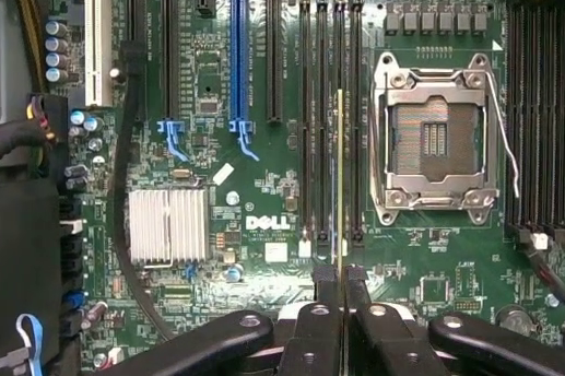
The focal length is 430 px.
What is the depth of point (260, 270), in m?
0.260
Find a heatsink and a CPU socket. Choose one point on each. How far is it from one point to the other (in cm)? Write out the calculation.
Heatsink: at (167, 219), depth ≈ 25.2 cm
CPU socket: at (435, 136), depth ≈ 25.6 cm
Gap across the image ≈ 16.6 cm
Depth gap = 25.6 − 25.2 = 0.4 cm
Straight-line distance = √(gap across the image² + depth gap²) = √(16.6² + 0.4²) = 16.6 cm
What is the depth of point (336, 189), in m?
0.255
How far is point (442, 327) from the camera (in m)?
0.098
